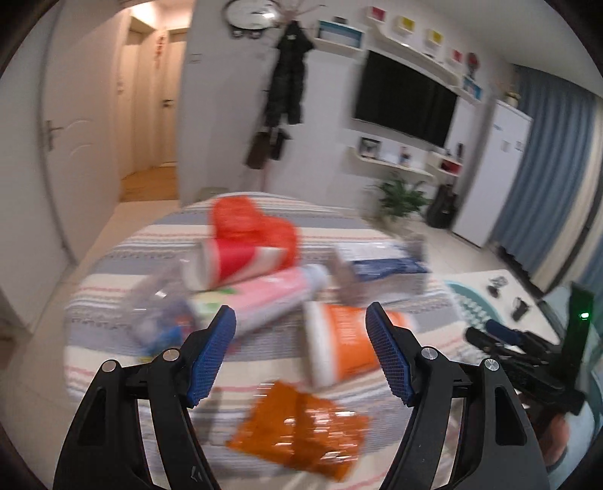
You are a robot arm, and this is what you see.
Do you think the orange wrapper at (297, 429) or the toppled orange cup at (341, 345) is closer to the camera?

orange wrapper

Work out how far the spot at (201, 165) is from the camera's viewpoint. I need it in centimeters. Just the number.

161.3

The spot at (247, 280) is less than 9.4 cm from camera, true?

No

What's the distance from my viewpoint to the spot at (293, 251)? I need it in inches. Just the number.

11.8

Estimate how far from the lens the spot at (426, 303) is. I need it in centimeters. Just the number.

32.2

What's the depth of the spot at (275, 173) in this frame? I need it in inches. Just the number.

70.6

